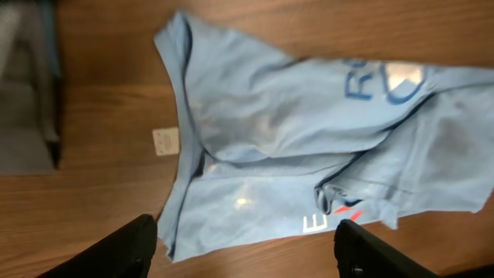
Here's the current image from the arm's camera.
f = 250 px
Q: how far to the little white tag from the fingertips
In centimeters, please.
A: About 16.9 cm.
